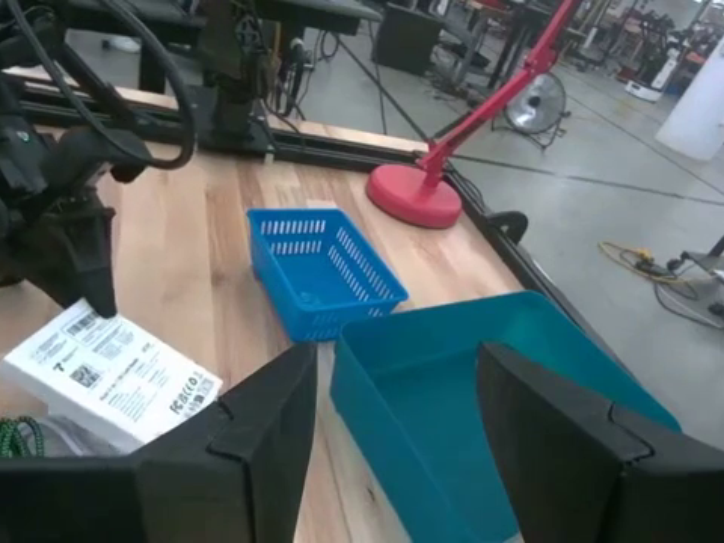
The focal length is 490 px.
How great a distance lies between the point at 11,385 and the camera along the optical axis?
1.092 ft

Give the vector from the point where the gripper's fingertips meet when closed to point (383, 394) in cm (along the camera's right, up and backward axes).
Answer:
(1.1, -8.9, -32.3)

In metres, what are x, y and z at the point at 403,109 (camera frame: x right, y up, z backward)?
(0.308, 1.213, -3.686)

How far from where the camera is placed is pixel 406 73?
14.415 feet

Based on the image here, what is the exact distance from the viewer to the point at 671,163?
4576 millimetres

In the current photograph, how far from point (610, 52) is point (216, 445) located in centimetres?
606.0

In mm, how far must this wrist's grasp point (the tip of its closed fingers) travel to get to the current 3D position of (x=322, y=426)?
300

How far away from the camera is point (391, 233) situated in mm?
665

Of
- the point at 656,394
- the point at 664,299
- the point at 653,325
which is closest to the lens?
the point at 656,394

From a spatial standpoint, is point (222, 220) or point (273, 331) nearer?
point (273, 331)

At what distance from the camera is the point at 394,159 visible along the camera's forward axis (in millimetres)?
846

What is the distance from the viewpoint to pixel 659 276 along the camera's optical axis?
2884mm

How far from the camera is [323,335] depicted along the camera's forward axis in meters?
0.45

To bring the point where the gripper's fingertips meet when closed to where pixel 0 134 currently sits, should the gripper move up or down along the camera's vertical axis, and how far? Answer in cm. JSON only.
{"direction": "up", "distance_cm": 11.4}

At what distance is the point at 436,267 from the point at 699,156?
16.215 ft

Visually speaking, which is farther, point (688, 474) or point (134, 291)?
point (134, 291)

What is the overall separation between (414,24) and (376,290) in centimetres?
425.3

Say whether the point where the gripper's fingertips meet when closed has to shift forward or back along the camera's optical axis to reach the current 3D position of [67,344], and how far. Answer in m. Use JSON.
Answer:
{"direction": "forward", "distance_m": 0.200}

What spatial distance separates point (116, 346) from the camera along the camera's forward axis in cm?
33.4

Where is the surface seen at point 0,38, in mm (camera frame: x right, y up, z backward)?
(-243, 157, -322)

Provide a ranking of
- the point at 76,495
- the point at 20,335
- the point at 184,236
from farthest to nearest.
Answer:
the point at 184,236 > the point at 20,335 > the point at 76,495

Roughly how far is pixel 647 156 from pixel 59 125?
5209 millimetres

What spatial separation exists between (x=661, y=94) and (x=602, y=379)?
5682 mm

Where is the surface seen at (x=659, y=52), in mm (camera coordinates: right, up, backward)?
(2956, 2180, -4903)

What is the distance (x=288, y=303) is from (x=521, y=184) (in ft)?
10.74

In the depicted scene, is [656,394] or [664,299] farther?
[664,299]

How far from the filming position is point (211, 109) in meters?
0.72
